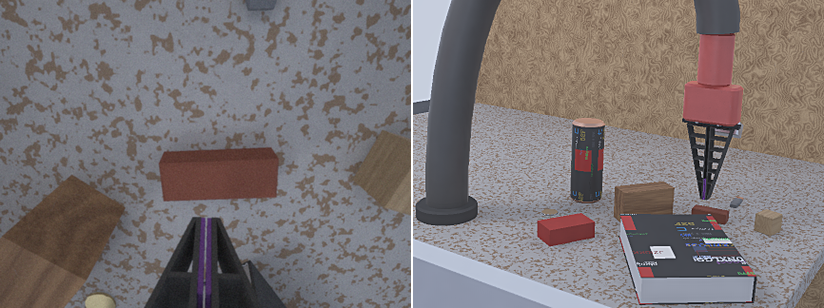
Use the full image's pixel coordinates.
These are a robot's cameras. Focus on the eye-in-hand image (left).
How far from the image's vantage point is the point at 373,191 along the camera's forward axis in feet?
0.389

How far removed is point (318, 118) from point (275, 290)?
116 millimetres

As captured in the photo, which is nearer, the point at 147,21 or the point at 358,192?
the point at 147,21

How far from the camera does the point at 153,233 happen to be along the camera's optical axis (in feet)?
0.498

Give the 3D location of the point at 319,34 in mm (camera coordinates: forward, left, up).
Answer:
(111, -50, 52)

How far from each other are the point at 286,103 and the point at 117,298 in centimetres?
16.6

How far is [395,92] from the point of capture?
0.119 m

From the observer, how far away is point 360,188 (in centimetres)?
13.8

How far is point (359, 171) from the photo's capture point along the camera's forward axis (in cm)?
13.1

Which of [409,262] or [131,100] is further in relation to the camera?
[409,262]

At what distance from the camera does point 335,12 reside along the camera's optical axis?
107mm

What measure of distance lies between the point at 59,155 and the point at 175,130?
0.063 meters

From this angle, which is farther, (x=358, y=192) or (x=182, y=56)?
(x=358, y=192)

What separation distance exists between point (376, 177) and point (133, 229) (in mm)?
132

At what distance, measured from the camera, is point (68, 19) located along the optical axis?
0.110 metres

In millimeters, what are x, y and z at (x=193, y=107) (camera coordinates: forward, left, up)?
(123, 6, 23)

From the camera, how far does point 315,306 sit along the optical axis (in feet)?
0.566
